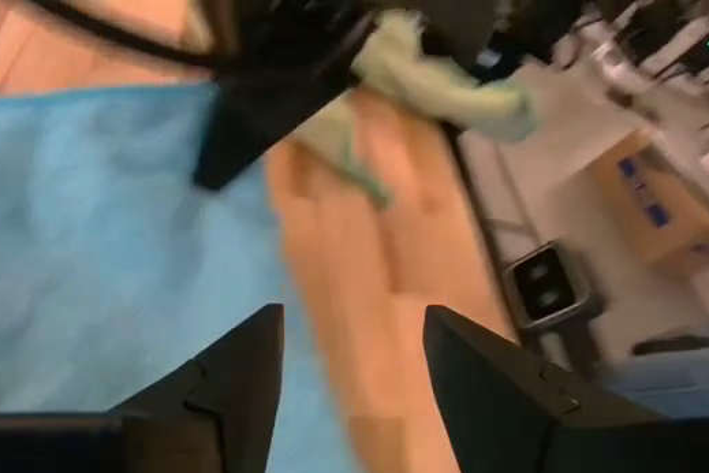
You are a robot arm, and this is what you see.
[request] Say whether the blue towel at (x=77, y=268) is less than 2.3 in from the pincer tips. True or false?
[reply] False
